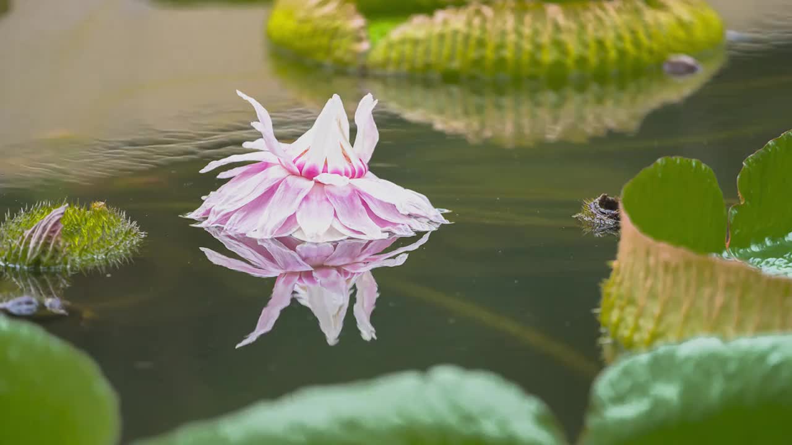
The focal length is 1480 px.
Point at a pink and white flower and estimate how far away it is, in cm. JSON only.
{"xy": [315, 186], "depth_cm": 145.7}
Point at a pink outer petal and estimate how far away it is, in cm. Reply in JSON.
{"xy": [398, 197], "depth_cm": 149.4}
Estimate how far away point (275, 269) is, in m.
1.40
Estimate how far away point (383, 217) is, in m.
1.49
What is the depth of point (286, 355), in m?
1.22
